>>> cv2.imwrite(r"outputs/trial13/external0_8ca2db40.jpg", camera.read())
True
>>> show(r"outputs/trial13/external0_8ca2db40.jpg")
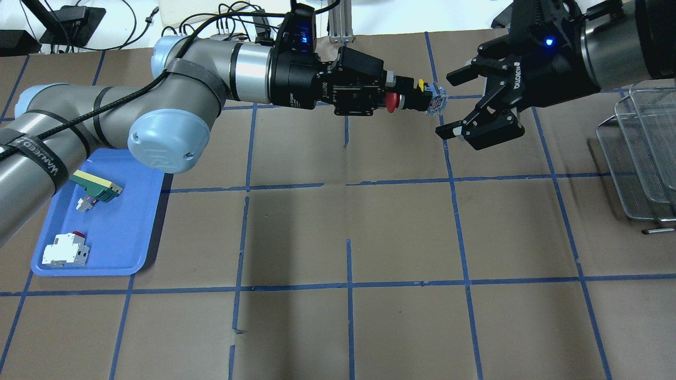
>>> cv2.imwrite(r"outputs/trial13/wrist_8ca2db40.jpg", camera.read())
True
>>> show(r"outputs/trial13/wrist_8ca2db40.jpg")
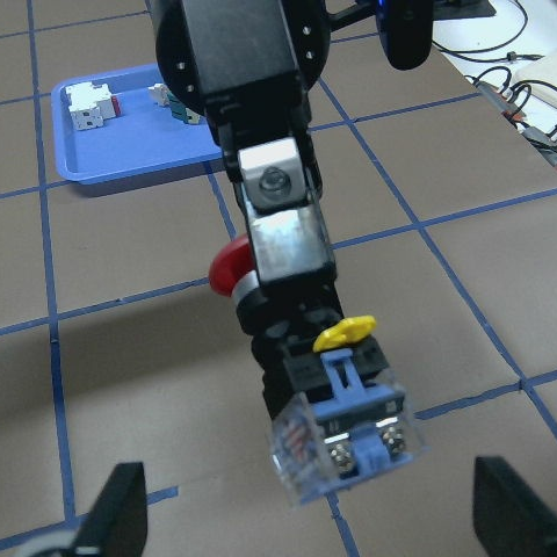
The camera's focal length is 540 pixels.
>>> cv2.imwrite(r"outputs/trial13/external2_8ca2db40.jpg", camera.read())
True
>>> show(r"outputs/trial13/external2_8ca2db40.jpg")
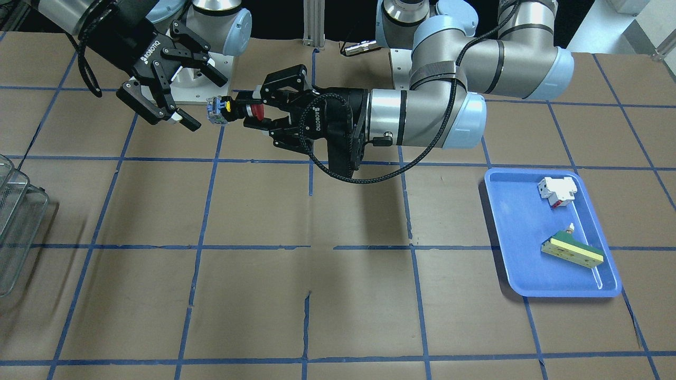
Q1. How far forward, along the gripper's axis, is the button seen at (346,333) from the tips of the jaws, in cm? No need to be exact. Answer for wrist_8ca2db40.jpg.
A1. I'd say 11 cm.

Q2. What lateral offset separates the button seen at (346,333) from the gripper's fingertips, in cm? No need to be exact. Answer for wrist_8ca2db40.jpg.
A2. I'd say 3 cm right.

